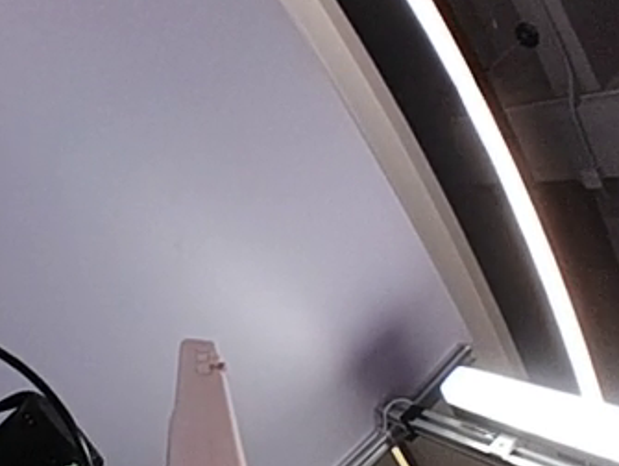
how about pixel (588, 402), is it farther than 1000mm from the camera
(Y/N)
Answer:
N
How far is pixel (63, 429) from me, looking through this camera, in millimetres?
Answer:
339mm
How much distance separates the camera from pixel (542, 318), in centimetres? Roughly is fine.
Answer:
303cm
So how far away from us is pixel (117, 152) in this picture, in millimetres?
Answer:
727mm
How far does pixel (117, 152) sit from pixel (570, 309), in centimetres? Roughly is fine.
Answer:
214cm
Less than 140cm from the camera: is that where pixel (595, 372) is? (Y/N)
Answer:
N
